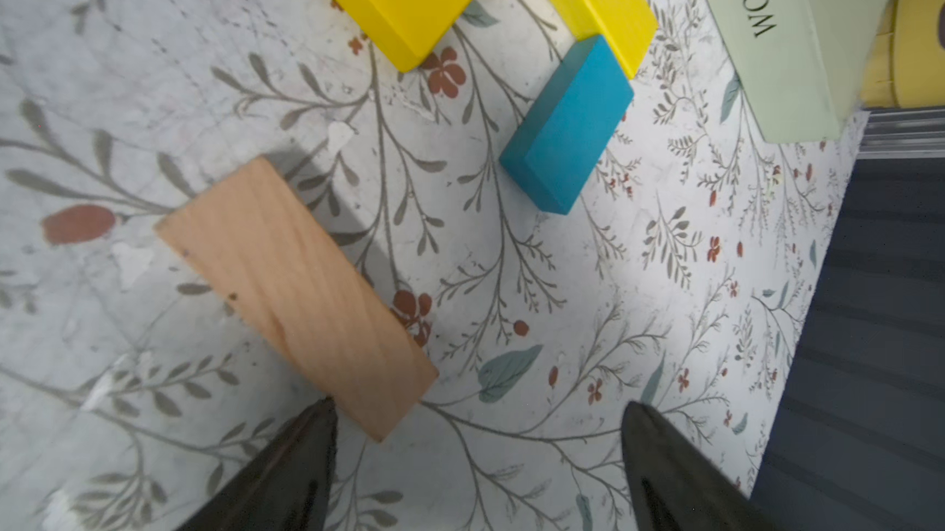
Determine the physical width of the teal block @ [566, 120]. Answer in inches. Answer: 1.3 inches
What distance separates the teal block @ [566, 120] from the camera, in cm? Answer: 13.3 centimeters
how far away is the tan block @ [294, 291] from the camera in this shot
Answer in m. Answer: 0.092 meters
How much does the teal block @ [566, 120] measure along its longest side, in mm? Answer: 63 millimeters
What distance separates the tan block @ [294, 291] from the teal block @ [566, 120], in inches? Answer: 4.0 inches
